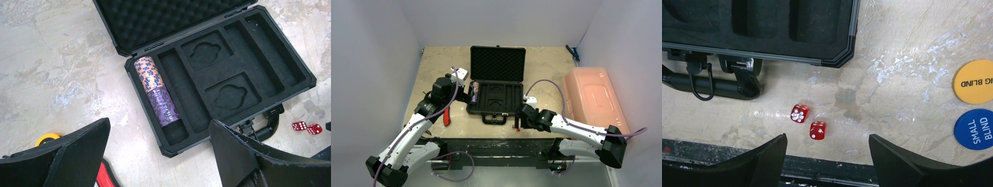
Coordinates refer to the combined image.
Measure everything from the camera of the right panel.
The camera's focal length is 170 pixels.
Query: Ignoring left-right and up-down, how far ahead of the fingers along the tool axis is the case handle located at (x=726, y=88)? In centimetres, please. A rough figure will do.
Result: 7 centimetres
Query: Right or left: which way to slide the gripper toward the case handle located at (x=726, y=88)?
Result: left
